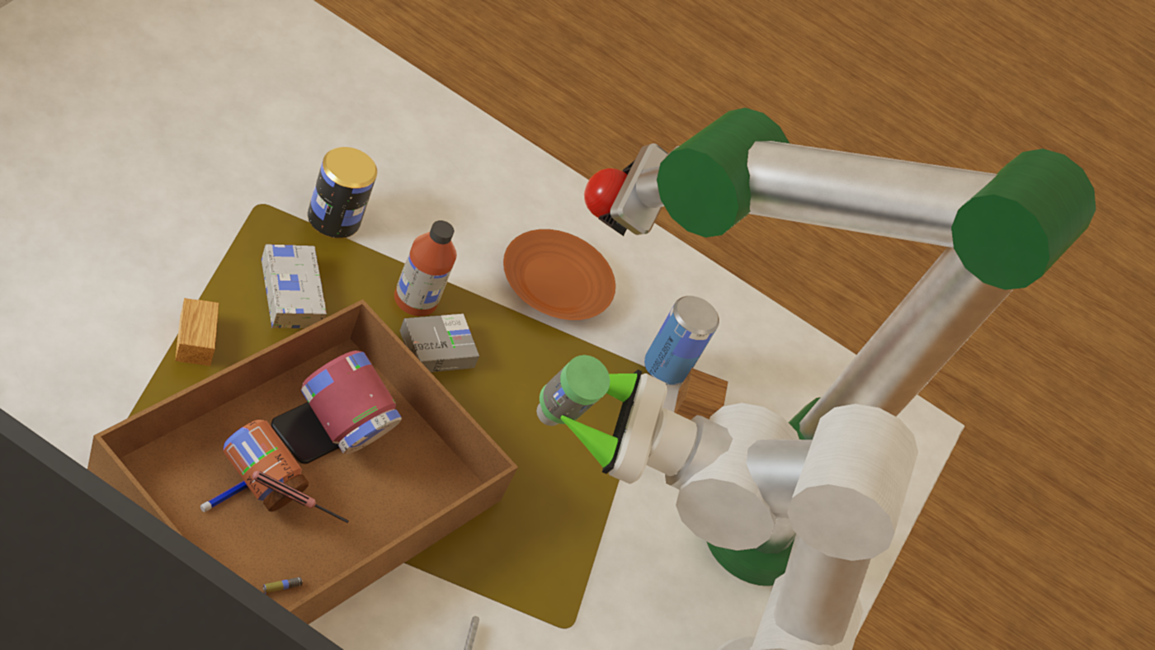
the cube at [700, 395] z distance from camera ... 2.3 m
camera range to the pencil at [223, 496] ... 2.0 m
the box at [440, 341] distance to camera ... 2.2 m
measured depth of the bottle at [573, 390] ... 1.8 m
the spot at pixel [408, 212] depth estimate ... 2.4 m
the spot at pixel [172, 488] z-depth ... 2.0 m
